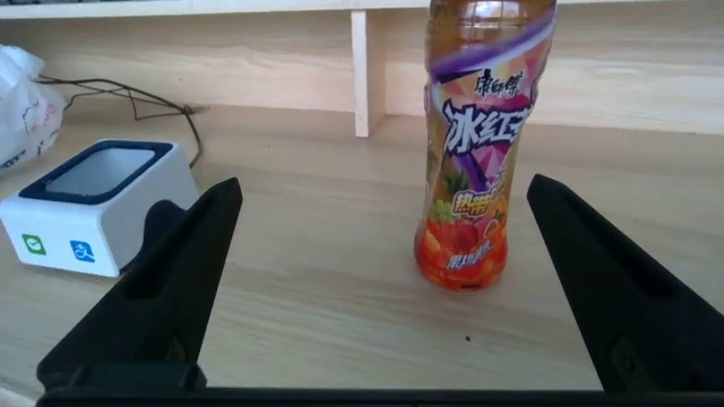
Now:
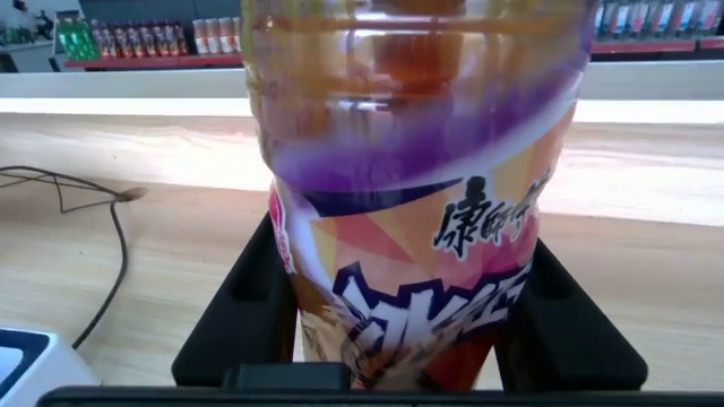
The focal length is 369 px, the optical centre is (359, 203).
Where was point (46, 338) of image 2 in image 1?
[171, 145]
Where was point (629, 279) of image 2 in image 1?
[648, 163]
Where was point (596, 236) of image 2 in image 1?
[619, 140]
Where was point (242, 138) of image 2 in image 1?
[301, 56]
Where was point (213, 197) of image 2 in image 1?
[269, 111]
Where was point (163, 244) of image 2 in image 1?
[230, 137]
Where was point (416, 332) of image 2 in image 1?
moved
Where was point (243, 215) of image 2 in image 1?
[299, 121]
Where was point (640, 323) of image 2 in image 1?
[657, 187]
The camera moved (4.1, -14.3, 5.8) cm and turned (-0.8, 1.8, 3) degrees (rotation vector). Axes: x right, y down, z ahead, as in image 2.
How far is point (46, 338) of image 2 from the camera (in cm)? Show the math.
In image 1: (171, 145)
Lens distortion: small
With the camera's turn undone = (171, 145) rotated by (0.8, -1.8, -3) degrees = (153, 149)
Disparity in y = 149 - 338 = -189 px
Pixels from centre = 149 - 203 = -54 px
Depth = (focal length * move down - pixels from centre * move ahead) / disparity = (369 * (-14.3) - (-54) * 5.8) / (-189) = (-5276.7 - (-313.2)) / (-189) = -4963.5 / (-189) = 26.3 cm
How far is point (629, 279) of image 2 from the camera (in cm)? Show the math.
In image 1: (648, 163)
Lens distortion: small
With the camera's turn undone = (648, 163) rotated by (0.8, -1.8, -3) degrees = (628, 144)
Disparity in y = 144 - 279 = -135 px
Pixels from centre = 144 - 203 = -59 px
Depth = (focal length * move down - pixels from centre * move ahead) / disparity = (369 * (-14.3) - (-59) * 5.8) / (-135) = (-5276.7 - (-342.2)) / (-135) = -4934.5 / (-135) = 36.6 cm
